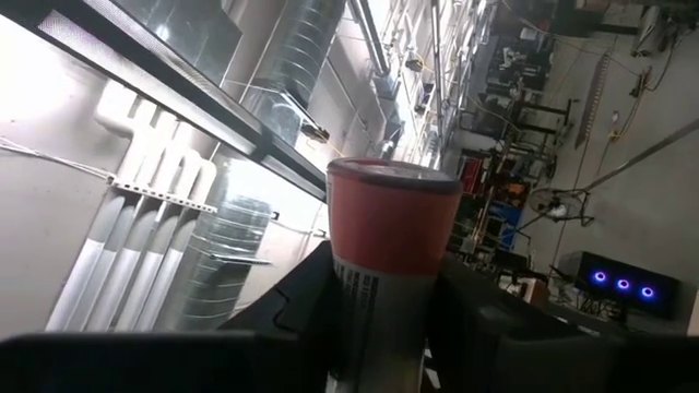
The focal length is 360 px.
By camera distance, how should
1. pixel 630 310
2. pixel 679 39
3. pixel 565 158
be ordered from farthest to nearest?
pixel 565 158, pixel 679 39, pixel 630 310

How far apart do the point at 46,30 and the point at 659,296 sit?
3333 millimetres

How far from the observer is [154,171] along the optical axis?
6.605 ft

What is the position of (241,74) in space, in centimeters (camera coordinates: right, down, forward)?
(-74.9, -85.8, 252.1)

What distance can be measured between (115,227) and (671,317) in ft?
10.726

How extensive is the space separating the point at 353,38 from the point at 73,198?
9.760 ft

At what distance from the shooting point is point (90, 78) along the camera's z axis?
1.721 meters

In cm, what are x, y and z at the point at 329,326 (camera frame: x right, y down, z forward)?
(-0.4, 2.8, 7.5)

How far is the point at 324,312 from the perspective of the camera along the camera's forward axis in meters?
0.071

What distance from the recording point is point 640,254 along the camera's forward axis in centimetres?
275.0

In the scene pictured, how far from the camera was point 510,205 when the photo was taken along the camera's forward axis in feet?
17.507

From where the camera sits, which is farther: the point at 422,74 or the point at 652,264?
the point at 422,74

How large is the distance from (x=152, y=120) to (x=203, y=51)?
1.616 feet

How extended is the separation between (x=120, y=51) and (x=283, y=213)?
187.9cm

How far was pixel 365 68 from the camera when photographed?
4144mm

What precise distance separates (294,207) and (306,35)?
143.3 centimetres

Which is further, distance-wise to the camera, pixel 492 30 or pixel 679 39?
pixel 492 30

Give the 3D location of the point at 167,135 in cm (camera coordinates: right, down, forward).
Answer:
(-106.5, -35.2, 209.6)

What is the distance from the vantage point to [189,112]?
1.724 metres

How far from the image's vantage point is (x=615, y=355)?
37mm

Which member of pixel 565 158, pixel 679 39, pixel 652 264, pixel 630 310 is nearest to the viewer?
pixel 630 310

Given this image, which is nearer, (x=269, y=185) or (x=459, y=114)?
(x=269, y=185)

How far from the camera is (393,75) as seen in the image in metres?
4.336
